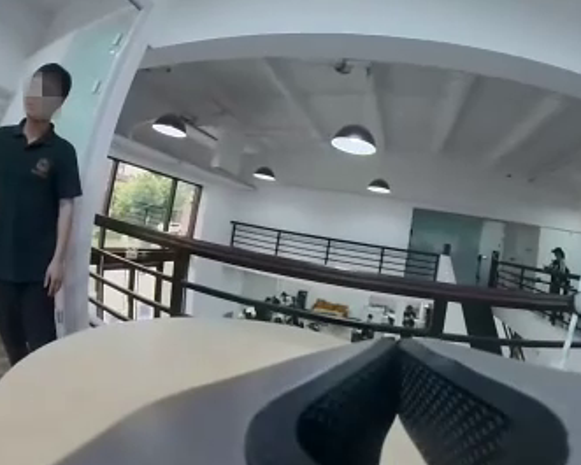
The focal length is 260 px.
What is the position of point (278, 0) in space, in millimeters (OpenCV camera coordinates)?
(-180, -1305, 1274)

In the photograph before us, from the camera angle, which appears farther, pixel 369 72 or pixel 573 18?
pixel 369 72

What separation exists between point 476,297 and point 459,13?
1.393m

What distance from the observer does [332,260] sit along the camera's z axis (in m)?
6.880

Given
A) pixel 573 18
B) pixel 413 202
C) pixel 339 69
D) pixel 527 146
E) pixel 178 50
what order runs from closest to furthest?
pixel 573 18, pixel 178 50, pixel 339 69, pixel 527 146, pixel 413 202

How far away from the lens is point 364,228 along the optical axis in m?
6.555

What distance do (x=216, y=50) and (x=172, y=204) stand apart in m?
5.208

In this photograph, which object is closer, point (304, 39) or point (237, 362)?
point (237, 362)

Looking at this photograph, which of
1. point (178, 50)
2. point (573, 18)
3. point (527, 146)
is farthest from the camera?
point (527, 146)

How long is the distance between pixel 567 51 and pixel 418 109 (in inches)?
143.34

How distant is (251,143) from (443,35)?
465.9 cm

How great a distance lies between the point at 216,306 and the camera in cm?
791.8

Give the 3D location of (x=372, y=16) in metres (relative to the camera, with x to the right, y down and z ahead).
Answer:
(0.322, -1.080, 1.044)

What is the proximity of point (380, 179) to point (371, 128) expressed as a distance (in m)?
1.111

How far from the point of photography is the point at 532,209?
15.707 feet

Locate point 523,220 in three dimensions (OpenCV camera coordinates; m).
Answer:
(5.761, -0.234, 4.898)

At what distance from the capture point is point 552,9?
25.20 inches

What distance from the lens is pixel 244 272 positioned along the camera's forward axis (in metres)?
8.896

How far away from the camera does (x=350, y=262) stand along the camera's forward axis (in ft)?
22.050

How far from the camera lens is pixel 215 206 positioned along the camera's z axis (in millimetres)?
7173

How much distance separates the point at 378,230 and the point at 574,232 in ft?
18.215

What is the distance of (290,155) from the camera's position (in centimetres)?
718.7

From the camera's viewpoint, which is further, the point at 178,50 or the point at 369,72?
the point at 369,72
